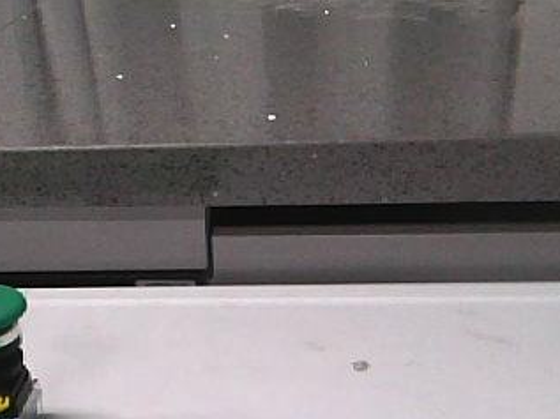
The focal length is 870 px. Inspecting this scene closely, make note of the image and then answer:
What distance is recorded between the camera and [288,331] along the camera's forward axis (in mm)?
504

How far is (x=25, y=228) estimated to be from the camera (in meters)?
0.541

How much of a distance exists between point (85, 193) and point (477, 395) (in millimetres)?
250

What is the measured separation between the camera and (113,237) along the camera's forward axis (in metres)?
0.548

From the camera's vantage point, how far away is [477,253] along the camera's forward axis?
561 millimetres

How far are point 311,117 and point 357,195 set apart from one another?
0.065 metres

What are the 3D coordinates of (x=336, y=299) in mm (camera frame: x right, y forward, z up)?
(34, 539, -55)

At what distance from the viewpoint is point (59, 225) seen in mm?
541

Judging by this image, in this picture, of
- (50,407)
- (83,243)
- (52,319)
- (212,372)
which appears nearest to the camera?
(50,407)

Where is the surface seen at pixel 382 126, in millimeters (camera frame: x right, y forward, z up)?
(61, 541, 50)

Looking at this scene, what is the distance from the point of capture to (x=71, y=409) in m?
0.433

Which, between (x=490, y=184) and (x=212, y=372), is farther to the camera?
(x=490, y=184)

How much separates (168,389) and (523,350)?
19.3 centimetres

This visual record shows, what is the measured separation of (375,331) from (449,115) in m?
0.145

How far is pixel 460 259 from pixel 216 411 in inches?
8.05

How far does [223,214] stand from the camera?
21.56 inches

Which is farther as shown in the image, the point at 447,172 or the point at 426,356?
the point at 447,172

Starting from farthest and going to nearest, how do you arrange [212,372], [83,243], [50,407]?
[83,243] → [212,372] → [50,407]

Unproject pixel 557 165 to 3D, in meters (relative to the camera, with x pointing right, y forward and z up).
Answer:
(0.155, 0.523, 0.024)

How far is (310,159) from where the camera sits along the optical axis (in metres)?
0.517

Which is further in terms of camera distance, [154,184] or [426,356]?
[154,184]

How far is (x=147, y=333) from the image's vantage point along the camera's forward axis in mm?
501

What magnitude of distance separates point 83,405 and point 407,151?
23.3 cm
